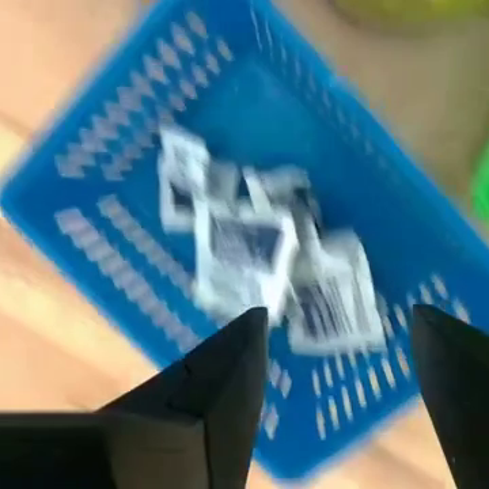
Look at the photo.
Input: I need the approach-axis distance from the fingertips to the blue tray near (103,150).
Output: 7.1 centimetres
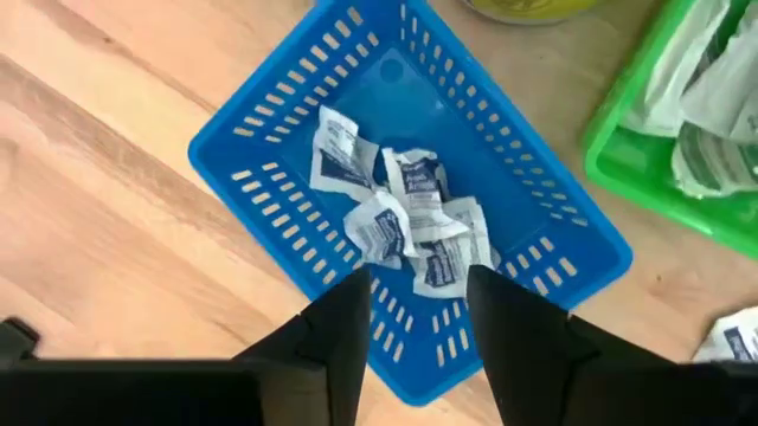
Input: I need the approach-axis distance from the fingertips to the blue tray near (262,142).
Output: 9.2 centimetres
